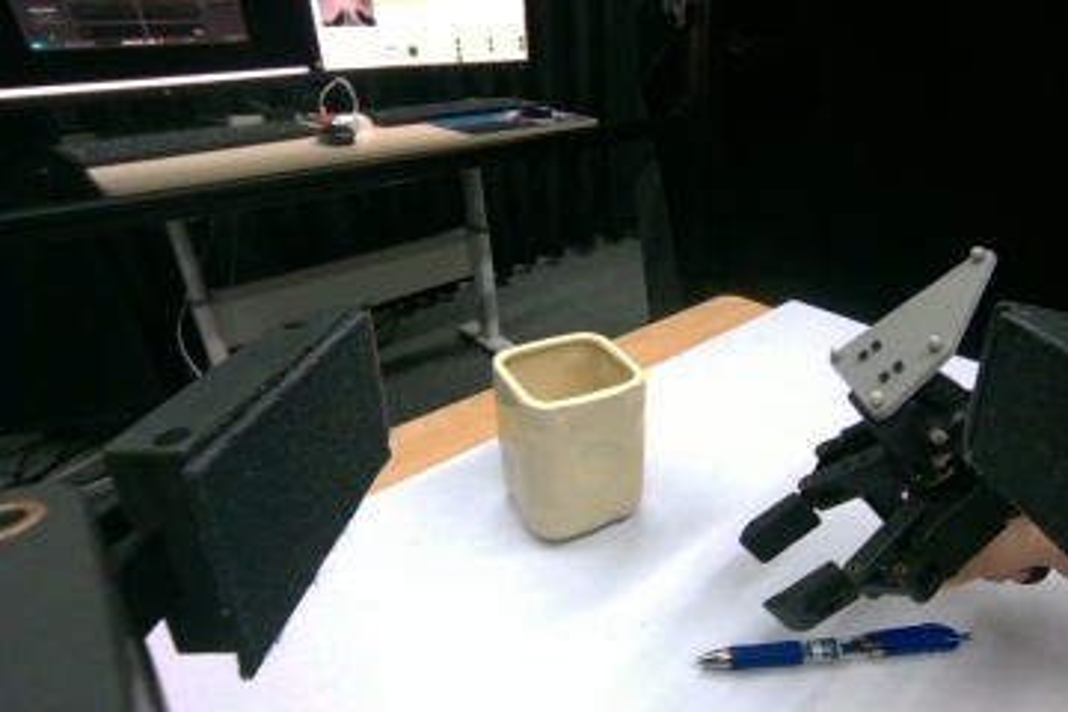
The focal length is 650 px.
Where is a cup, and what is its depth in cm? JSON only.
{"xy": [571, 381], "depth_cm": 45.1}
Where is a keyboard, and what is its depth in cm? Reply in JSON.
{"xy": [99, 152], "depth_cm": 113.4}
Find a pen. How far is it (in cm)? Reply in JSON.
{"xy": [918, 639], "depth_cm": 33.9}
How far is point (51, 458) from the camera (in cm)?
157.0
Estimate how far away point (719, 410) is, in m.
0.558
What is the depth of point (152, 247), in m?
1.708
